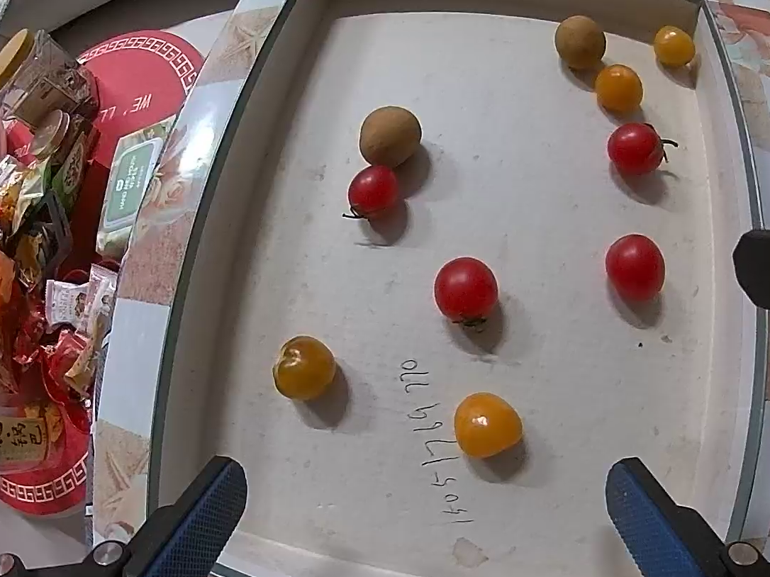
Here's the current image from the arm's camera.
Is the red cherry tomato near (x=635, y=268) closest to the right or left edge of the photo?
Right.
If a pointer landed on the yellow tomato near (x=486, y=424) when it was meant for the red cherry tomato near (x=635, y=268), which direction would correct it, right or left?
Right.
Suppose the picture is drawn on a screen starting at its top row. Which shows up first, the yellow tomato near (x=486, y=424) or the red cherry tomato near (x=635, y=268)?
The red cherry tomato.
